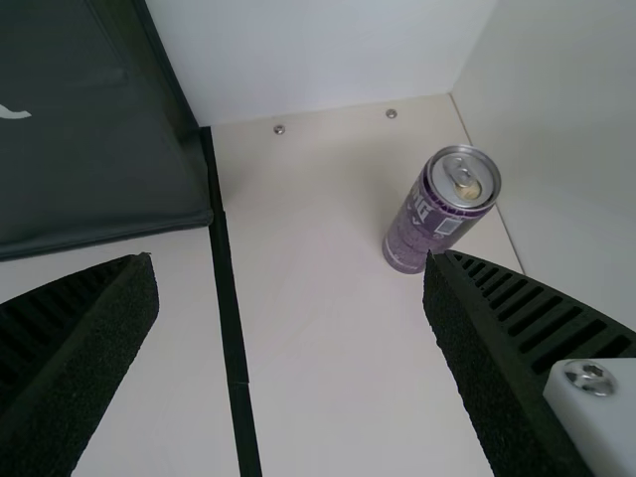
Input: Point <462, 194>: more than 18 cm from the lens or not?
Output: yes
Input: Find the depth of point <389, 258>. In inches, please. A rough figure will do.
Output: roughly 16 in
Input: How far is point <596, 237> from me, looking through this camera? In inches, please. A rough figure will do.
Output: roughly 13 in
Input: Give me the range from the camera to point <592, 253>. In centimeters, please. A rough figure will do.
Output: roughly 33 cm
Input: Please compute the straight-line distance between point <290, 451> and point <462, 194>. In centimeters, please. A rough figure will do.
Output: roughly 26 cm
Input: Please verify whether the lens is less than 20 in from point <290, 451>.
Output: yes
